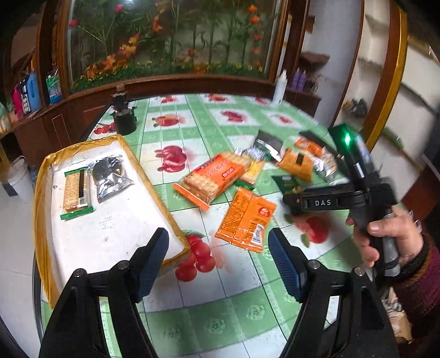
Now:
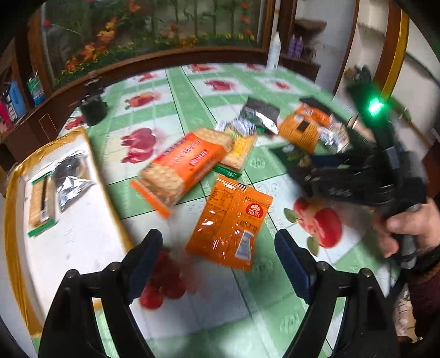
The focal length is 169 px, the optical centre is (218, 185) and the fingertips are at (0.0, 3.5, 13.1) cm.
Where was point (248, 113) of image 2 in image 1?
[259, 144]
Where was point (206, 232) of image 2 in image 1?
[230, 224]
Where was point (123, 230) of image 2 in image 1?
[172, 220]
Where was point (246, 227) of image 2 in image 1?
[258, 222]
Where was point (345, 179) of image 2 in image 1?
[327, 192]
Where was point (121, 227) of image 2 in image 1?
[169, 218]
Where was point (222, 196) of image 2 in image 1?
[242, 201]
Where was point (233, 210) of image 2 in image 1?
[249, 211]
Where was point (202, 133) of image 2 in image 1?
[228, 156]
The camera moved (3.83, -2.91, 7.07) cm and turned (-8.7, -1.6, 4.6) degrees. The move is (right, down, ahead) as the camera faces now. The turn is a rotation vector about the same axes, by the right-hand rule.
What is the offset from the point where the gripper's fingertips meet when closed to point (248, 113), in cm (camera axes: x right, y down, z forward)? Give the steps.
Same point in image 1: (259, 144)
Lens distortion: small
Without the rotation = (259, 144) rotated by (8.7, 1.6, -4.6) degrees = (262, 112)
Shift in x = 262 - 248 = 14 px
Pixels from centre = 262 - 218 = 44 px
Depth = (focal length · move right - pixels from centre · move ahead) / shift = (169 · 3.83 - 44 · 7.07) / 14 = (647.27 - 311.08) / 14 = 336.19 / 14 = 24.0 cm
Right of the camera ≈ 4.6 cm
Down from the camera ≈ -10.9 cm
Offset = (right, down, depth) - fingertips = (4.6, -10.9, 24.0) - (0.0, 3.5, 13.1) = (4.6, -14.4, 10.9) cm
If I closed now, would that point be between the fingertips? no
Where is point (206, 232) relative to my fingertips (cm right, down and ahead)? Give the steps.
Same point in image 1: (230, 224)
Lens distortion: small
Without the rotation = (230, 224) rotated by (8.7, 1.6, -4.6) degrees = (236, 197)
Shift in y = 197 - 232 = -35 px
Pixels from centre = 197 - 185 = 12 px
Depth = (focal length · move down - pixels from centre · move ahead) / shift = (169 · (-2.91) - 12 · 7.07) / (-35) = (-491.79 - 84.84) / (-35) = -576.63 / (-35) = 16.5 cm
Right of the camera ≈ -1.2 cm
Down from the camera ≈ 4.8 cm
Offset = (right, down, depth) - fingertips = (-1.2, 4.8, 16.5) - (0.0, 3.5, 13.1) = (-1.2, 1.3, 3.4) cm
If I closed now, would that point be between the fingertips? no
